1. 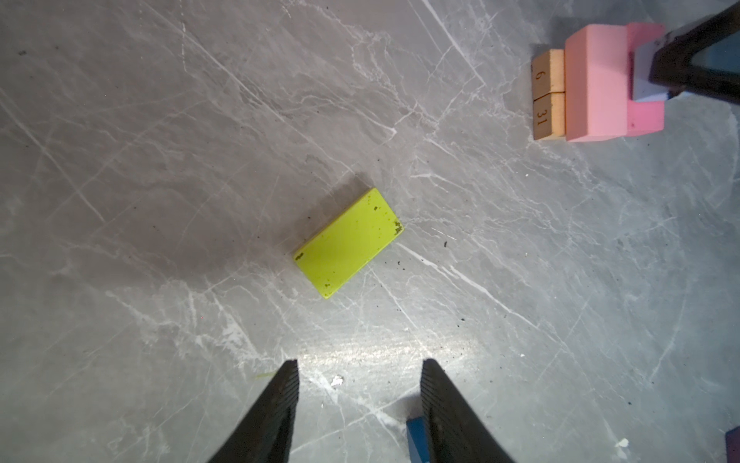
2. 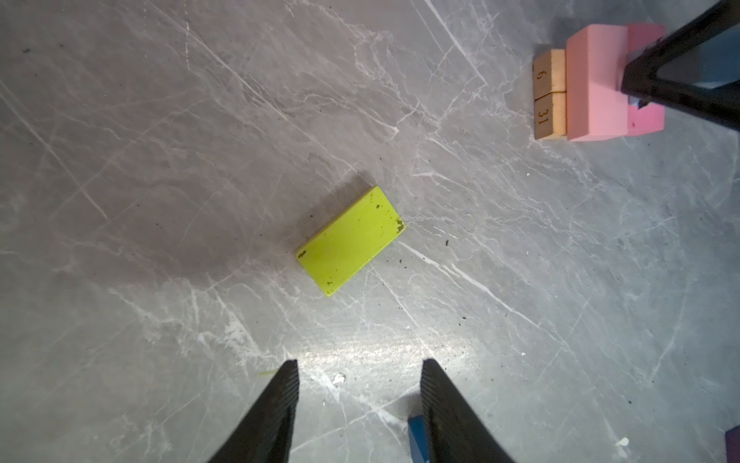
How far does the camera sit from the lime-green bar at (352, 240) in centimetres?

14.9

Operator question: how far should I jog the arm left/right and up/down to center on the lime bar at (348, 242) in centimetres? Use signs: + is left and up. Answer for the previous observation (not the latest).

(0.5, 1.4)

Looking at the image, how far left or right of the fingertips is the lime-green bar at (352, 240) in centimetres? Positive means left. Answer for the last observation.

0.4

